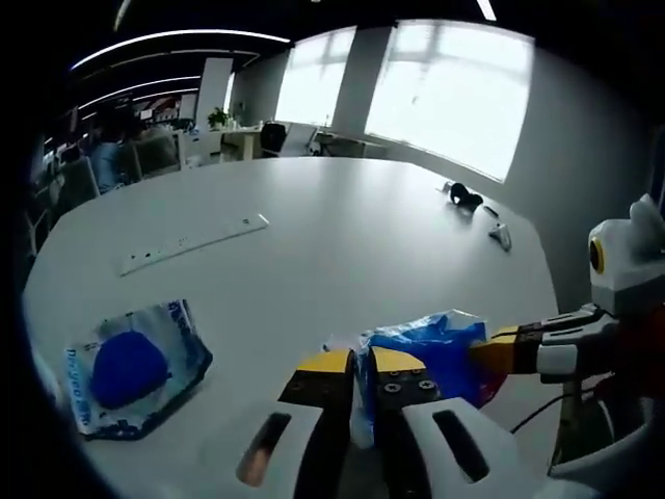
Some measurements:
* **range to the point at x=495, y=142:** 157.9 centimeters
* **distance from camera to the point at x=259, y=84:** 347.7 centimeters
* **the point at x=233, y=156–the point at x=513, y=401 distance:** 478.3 centimeters
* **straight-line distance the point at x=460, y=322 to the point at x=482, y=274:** 29.4 centimeters
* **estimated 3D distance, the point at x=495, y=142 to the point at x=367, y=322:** 222.3 centimeters
